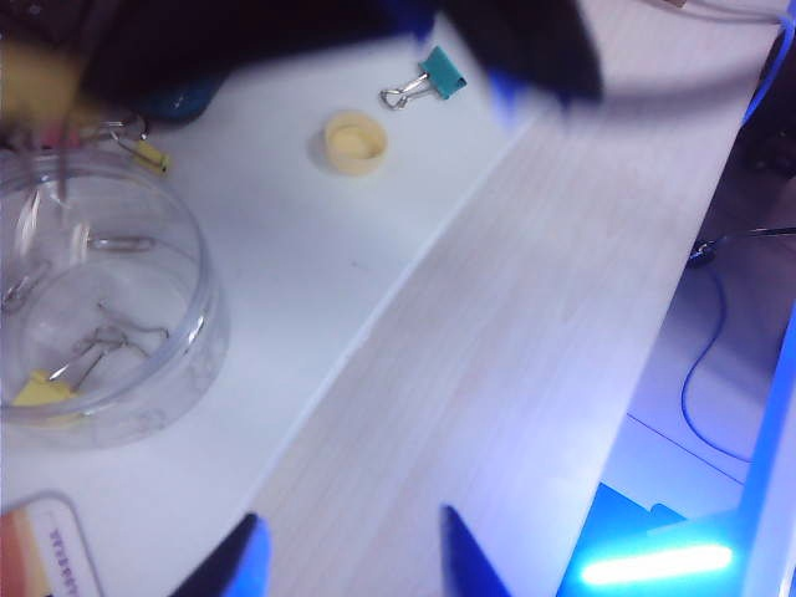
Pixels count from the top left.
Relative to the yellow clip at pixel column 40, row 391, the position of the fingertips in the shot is lower.
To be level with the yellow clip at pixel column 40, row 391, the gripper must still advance 11.5 centimeters.
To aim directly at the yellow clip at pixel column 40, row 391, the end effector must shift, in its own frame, down.
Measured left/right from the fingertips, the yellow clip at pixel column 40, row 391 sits 13.9 centimeters to the left.
